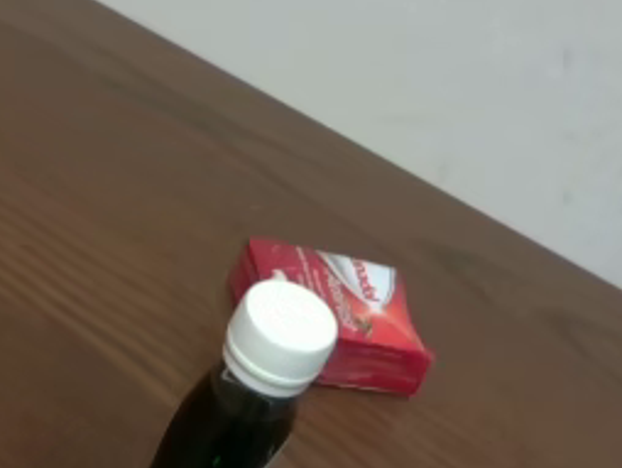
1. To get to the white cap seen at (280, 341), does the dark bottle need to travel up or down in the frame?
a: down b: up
b
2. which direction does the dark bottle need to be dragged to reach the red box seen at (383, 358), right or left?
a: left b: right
b
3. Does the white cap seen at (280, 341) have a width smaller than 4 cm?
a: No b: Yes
b
